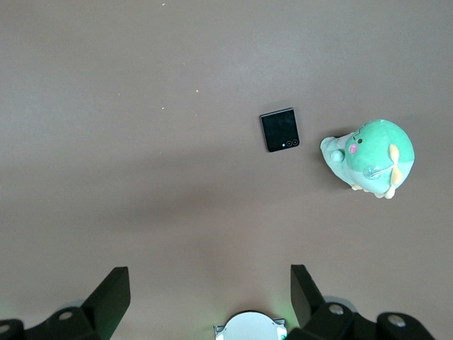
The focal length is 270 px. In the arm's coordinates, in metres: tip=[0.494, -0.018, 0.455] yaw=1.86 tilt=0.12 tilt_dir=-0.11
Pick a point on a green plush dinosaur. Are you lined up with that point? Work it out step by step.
Green plush dinosaur: at (368, 156)
Where the gripper would land: (231, 151)
Offset right in the image ≈ 0.225 m
Offset up in the image ≈ 0.017 m
Image right, in the arm's axes = (cos(yaw), sin(yaw)) = (cos(1.86), sin(1.86)) = (-0.285, 0.958)
Image up, in the arm's axes = (-sin(yaw), cos(yaw)) = (-0.958, -0.285)
Move = offset right * image right + offset up * image up = 0.225 * (-0.285, 0.958) + 0.017 * (-0.958, -0.285) = (-0.080, 0.211) m
Goal = tip + move = (0.494, -0.018) + (-0.080, 0.211) = (0.414, 0.193) m
Distance to move = sqrt((-0.080)^2 + 0.211^2) = 0.226 m
Lined up (within 0.02 m)? 0.226 >= 0.02, so no
